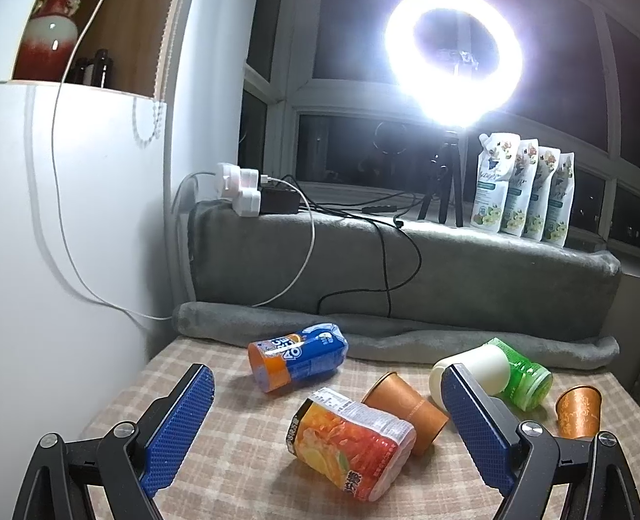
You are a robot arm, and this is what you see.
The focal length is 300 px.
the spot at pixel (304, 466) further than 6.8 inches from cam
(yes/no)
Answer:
yes
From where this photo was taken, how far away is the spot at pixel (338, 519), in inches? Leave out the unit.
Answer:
7.4
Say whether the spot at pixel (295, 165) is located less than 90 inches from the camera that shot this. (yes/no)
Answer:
yes
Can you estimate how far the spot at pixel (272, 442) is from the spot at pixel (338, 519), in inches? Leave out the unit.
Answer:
4.4
